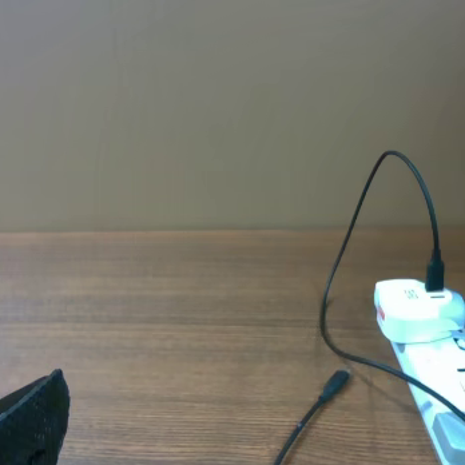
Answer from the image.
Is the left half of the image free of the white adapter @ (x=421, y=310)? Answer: Yes.
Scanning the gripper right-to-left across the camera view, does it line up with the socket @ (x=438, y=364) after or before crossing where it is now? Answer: Before.
